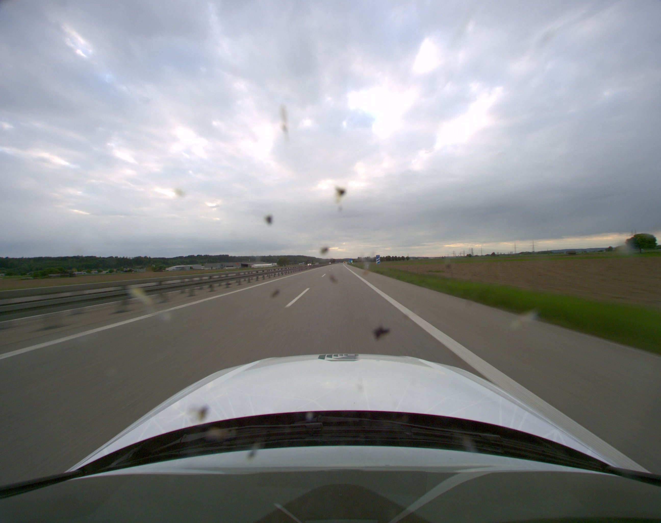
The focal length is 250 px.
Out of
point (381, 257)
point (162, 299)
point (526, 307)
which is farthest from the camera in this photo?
point (381, 257)

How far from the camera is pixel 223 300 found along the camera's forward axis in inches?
410

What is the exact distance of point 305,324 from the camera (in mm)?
6235

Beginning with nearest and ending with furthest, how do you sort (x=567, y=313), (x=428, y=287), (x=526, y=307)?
(x=567, y=313), (x=526, y=307), (x=428, y=287)

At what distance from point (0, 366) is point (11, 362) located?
0.19 meters

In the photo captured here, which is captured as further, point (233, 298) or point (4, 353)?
point (233, 298)

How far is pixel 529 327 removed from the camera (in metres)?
5.57

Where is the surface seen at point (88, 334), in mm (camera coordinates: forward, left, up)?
(5556, 5534, -1644)

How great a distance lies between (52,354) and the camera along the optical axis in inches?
170

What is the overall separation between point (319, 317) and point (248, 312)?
2.43 metres

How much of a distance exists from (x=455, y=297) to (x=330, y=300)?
5.12 m

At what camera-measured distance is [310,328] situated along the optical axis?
5.79 meters

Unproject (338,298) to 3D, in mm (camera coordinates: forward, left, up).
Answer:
(10471, -151, -1602)

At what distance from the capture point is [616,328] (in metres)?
4.75

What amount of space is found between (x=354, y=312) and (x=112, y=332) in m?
6.00

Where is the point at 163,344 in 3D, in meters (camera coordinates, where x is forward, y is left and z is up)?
(4.76, 3.31, -1.61)

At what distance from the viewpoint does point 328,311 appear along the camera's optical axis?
778 centimetres

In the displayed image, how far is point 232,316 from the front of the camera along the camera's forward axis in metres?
7.29

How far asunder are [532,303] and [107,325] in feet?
37.4

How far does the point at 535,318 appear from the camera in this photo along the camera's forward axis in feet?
21.0

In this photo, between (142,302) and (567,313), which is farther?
(142,302)

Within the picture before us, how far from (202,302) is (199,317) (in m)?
3.30

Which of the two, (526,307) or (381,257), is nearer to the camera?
(526,307)
